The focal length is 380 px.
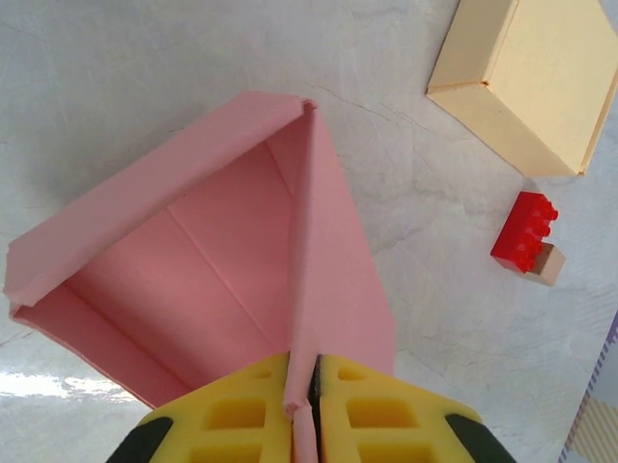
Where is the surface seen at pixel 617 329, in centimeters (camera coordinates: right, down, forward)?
(45.2, 13.9, 54.0)

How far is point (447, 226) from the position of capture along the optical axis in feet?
0.943

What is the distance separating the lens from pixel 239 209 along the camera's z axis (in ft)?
0.579

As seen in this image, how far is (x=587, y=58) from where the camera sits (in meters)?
0.262

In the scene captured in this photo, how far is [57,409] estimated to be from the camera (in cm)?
17.1

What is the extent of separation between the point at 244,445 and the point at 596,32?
34.0 centimetres

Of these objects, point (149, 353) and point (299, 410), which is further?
point (149, 353)

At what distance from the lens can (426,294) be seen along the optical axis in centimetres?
29.1

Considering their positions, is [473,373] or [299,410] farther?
[473,373]

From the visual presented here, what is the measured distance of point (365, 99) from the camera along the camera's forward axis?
22.3 centimetres

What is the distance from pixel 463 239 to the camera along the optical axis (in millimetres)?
301

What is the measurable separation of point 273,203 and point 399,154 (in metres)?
0.108

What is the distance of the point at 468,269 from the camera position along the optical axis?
0.314m

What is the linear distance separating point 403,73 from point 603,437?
62.9cm

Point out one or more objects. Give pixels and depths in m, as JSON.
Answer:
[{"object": "tan box", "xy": [526, 77], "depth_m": 0.231}, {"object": "pink box", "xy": [174, 280], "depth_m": 0.178}]

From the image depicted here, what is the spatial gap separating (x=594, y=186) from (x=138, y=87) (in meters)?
0.452

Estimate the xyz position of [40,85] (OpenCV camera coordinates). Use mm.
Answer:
(-101, -56, 143)

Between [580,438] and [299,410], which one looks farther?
[580,438]
